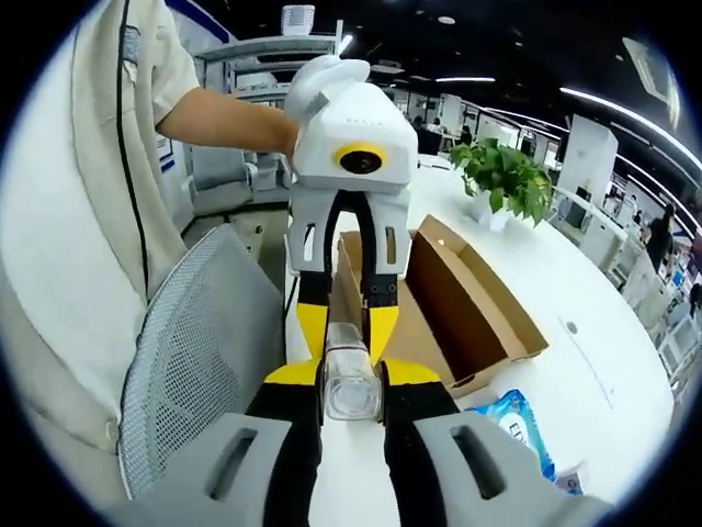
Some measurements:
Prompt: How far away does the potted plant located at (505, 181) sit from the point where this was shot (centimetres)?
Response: about 54 cm

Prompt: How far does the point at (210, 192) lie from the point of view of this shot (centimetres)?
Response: about 159 cm

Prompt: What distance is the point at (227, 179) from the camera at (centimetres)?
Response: about 169 cm

